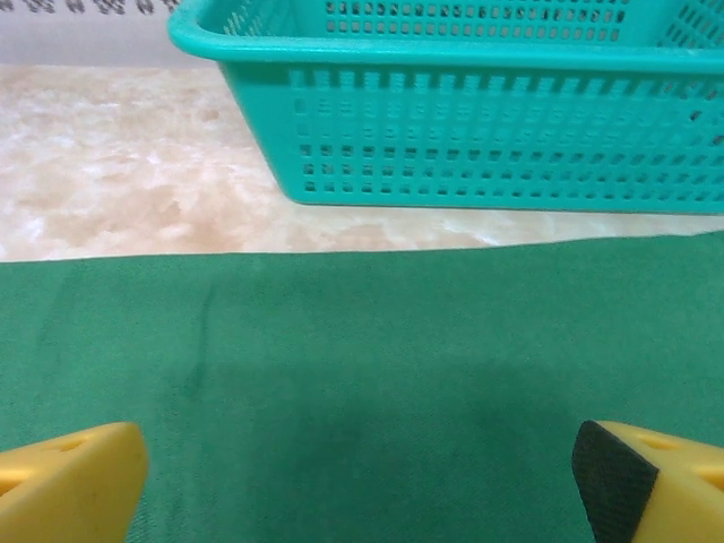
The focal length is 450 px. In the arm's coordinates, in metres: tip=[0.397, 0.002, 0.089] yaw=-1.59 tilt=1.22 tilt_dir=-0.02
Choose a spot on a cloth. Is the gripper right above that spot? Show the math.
Cloth: pixel (362, 339)
Spot straight below the gripper: (363, 540)
Gap right in the image ≈ -0.001 m
Gap up in the image ≈ 0.080 m
Image right, in the arm's axes = (cos(yaw), sin(yaw)) = (cos(-1.59), sin(-1.59)) = (-0.019, -1.000)
Image up, in the arm's axes = (-sin(yaw), cos(yaw)) = (1.000, -0.019)
Move = gap right × image right + gap up × image up = -0.001 × (-0.019, -1.000) + 0.080 × (1.000, -0.019) = (0.080, -0.001) m
Target = tip + move = (0.397, 0.002) + (0.080, -0.001) = (0.477, 0.001) m
Distance to move = √(0.080² + (-0.001)²) = 0.080 m
Lined up (within 0.02 m)? 0.080 ≥ 0.02, so no
